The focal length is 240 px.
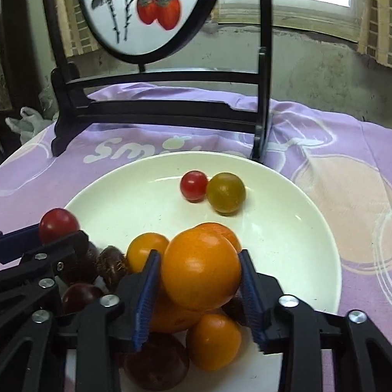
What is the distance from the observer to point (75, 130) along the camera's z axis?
1.314 feet

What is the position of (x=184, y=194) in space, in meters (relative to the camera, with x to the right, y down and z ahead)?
(-0.012, -0.001, 0.242)

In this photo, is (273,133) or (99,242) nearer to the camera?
(99,242)

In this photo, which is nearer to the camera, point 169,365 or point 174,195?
point 169,365

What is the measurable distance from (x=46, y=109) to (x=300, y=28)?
1.39 metres

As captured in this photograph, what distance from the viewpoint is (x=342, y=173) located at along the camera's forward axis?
0.822 ft

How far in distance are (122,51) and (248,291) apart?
35.1 cm

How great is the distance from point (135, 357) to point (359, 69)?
0.98 m

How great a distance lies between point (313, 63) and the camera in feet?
2.26

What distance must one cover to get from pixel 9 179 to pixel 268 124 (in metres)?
0.42

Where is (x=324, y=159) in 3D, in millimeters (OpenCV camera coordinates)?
(166, -47, 274)

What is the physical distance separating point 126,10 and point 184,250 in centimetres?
32.0

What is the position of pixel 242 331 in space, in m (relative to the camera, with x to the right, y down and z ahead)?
(0.033, 0.096, 0.148)

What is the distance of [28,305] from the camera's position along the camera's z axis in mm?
63

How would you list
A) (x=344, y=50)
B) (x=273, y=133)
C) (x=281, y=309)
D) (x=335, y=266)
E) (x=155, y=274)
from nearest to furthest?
(x=281, y=309), (x=155, y=274), (x=335, y=266), (x=273, y=133), (x=344, y=50)

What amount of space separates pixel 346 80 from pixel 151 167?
2.731 feet

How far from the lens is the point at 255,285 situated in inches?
3.42

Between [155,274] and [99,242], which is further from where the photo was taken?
[99,242]

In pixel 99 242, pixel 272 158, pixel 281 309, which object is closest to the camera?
pixel 281 309

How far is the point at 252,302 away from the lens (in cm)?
8.1

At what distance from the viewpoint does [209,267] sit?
9.5 cm

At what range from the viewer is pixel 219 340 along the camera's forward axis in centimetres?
12.2

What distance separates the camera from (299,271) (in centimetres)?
17.6
